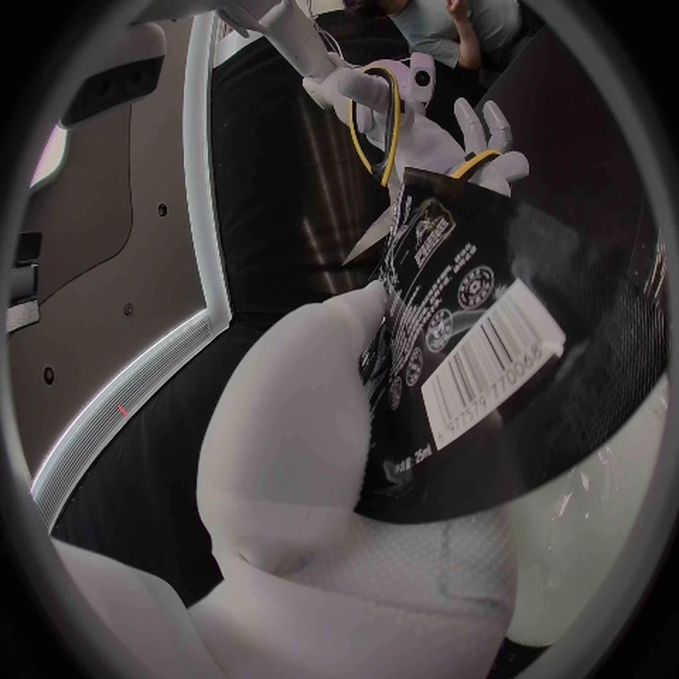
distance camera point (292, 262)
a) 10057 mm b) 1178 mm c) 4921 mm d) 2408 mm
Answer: b
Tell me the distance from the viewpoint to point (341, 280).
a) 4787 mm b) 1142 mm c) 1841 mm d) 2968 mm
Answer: b
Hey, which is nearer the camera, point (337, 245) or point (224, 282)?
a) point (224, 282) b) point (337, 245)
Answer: b
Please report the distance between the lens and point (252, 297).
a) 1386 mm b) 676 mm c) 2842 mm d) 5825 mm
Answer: a
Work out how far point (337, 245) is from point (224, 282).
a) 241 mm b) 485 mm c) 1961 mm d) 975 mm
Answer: d
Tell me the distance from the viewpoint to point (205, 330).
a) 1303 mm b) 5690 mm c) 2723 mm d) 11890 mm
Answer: a
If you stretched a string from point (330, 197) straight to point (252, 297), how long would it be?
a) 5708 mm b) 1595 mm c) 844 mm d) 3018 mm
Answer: c
